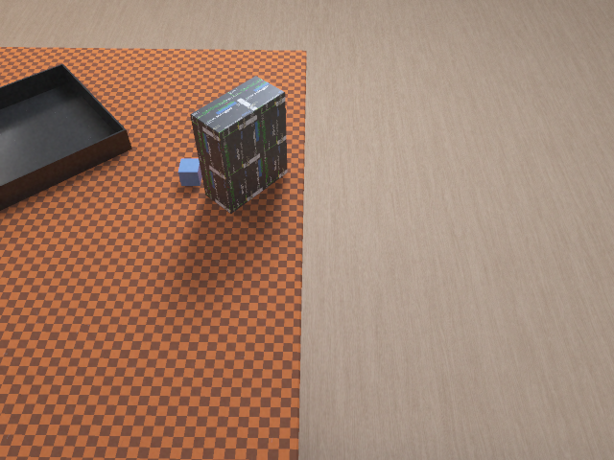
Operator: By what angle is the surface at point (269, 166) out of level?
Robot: approximately 90 degrees
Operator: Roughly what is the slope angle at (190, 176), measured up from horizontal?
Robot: approximately 88 degrees
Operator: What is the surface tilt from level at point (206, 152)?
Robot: approximately 90 degrees
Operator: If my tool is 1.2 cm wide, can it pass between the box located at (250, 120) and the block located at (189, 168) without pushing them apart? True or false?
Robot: true
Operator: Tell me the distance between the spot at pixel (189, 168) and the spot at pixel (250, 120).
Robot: approximately 15.3 cm
